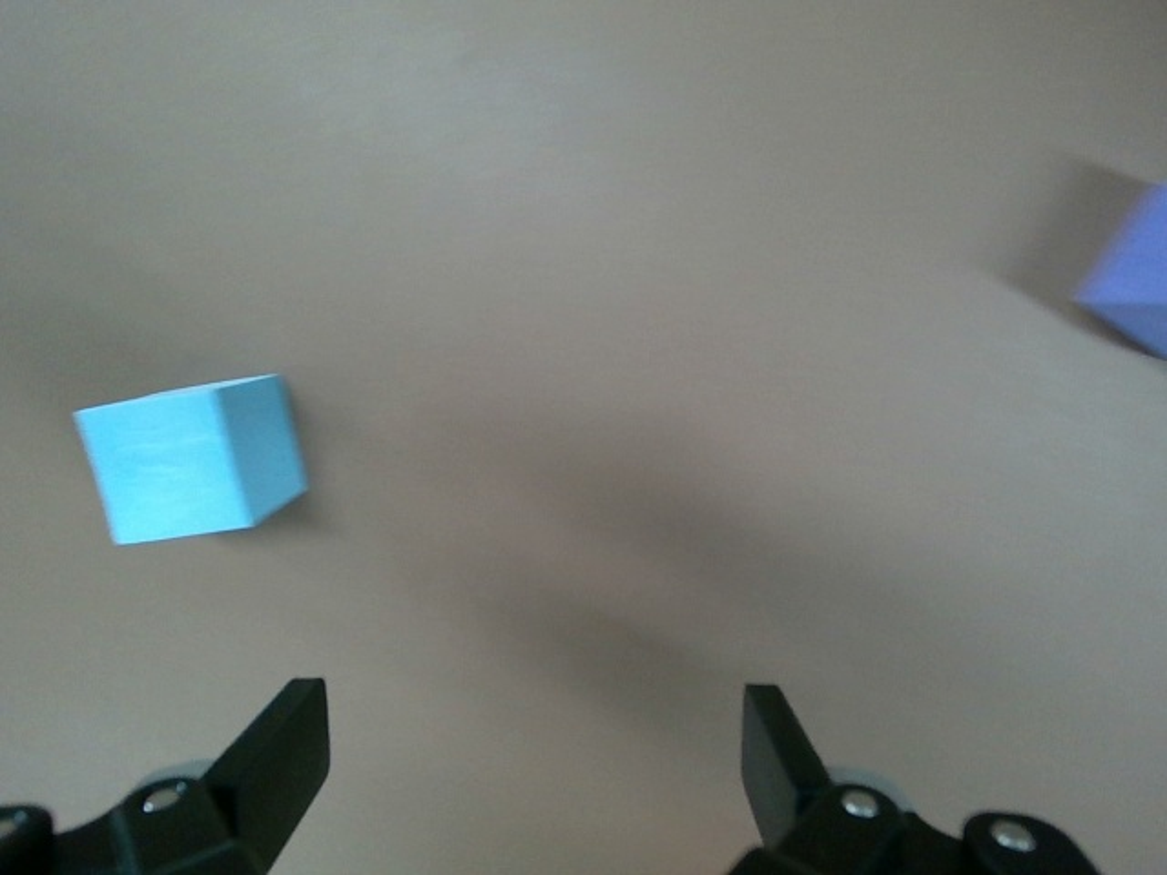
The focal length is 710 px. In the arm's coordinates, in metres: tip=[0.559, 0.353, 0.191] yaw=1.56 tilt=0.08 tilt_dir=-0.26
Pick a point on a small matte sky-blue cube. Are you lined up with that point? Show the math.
Small matte sky-blue cube: pixel (201, 460)
Spot straight below the gripper: (569, 485)
Gap right in the image ≈ -0.150 m
Gap up in the image ≈ 0.028 m
Image right, in the arm's axes = (cos(yaw), sin(yaw)) = (cos(1.56), sin(1.56)) = (0.011, 1.000)
Image up, in the arm's axes = (-sin(yaw), cos(yaw)) = (-1.000, 0.011)
Move = gap right * image right + gap up * image up = -0.150 * (0.011, 1.000) + 0.028 * (-1.000, 0.011) = (-0.030, -0.150) m
Target = tip + move = (0.559, 0.353) + (-0.030, -0.150) = (0.529, 0.203) m
Length of the move = sqrt((-0.030)^2 + (-0.150)^2) = 0.153 m
Lined up (within 0.02 m)? 0.153 >= 0.02, so no
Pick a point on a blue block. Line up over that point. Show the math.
Blue block: pixel (1124, 290)
Spot straight below the gripper: (569, 485)
Gap right in the image ≈ 0.248 m
Gap up in the image ≈ 0.093 m
Image right, in the arm's axes = (cos(yaw), sin(yaw)) = (cos(1.56), sin(1.56)) = (0.011, 1.000)
Image up, in the arm's axes = (-sin(yaw), cos(yaw)) = (-1.000, 0.011)
Move = gap right * image right + gap up * image up = 0.248 * (0.011, 1.000) + 0.093 * (-1.000, 0.011) = (-0.090, 0.249) m
Target = tip + move = (0.559, 0.353) + (-0.090, 0.249) = (0.469, 0.602) m
Length of the move = sqrt((-0.090)^2 + 0.249^2) = 0.265 m
Lined up before moving (within 0.02 m)? 0.265 >= 0.02, so no
